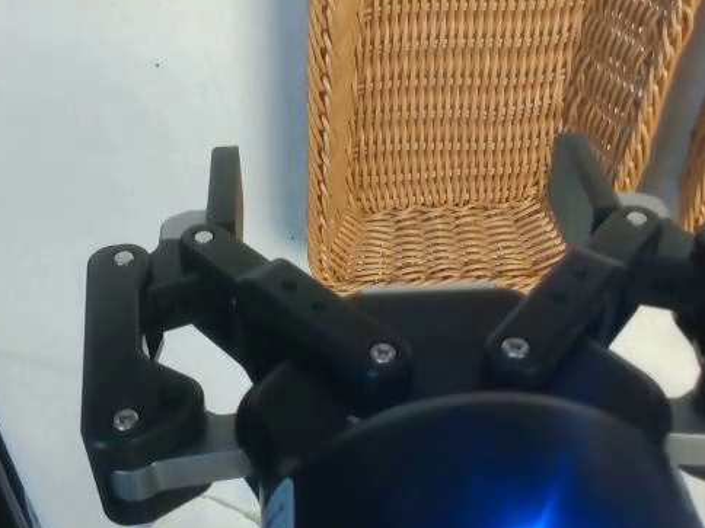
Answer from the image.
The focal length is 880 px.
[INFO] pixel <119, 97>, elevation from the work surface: 0.0cm.
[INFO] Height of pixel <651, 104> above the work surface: 6.3cm.
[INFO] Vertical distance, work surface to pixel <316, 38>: 6.3cm.
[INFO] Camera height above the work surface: 47.1cm.
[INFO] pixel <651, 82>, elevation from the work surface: 6.2cm.
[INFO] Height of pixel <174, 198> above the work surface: 0.0cm.
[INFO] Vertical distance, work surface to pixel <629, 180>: 6.3cm.
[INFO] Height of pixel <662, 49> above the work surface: 6.1cm.
